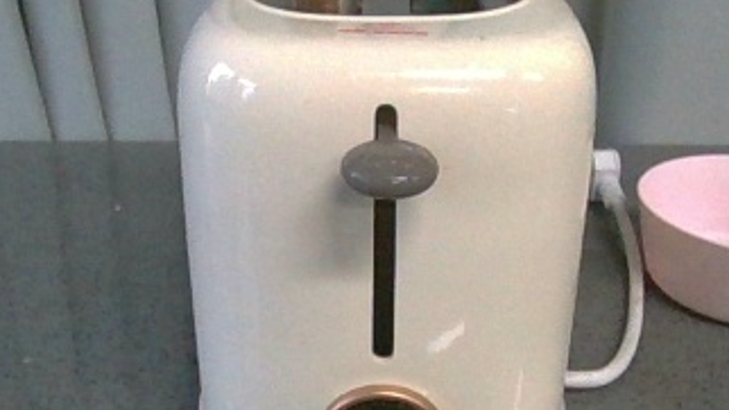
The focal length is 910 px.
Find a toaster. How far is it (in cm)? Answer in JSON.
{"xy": [388, 157], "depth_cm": 22.0}
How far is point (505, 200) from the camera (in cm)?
25.0
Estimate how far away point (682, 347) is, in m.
0.402
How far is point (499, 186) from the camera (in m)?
0.248
